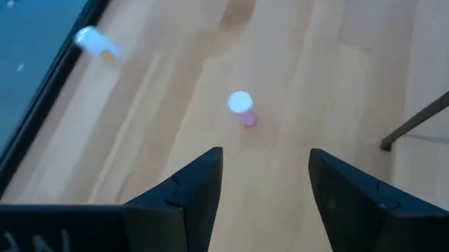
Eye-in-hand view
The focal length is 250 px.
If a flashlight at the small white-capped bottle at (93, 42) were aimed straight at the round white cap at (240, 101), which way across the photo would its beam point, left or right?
right
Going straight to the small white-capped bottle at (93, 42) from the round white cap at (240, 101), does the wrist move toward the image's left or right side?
left
